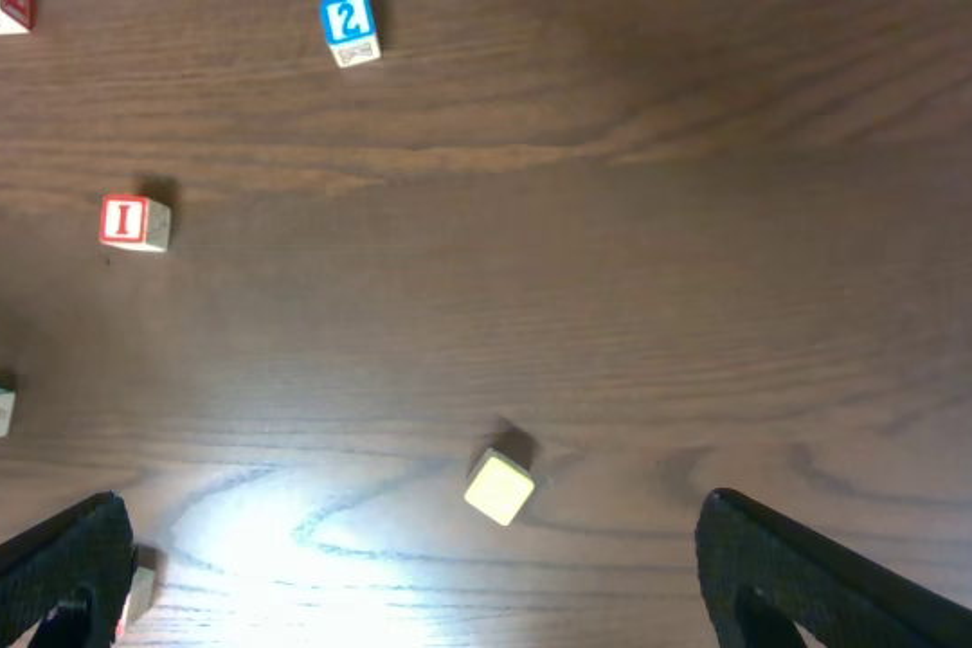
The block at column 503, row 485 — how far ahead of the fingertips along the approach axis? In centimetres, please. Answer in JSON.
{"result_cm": 19.6}
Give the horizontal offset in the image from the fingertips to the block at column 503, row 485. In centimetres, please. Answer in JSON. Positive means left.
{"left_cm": -5.4}
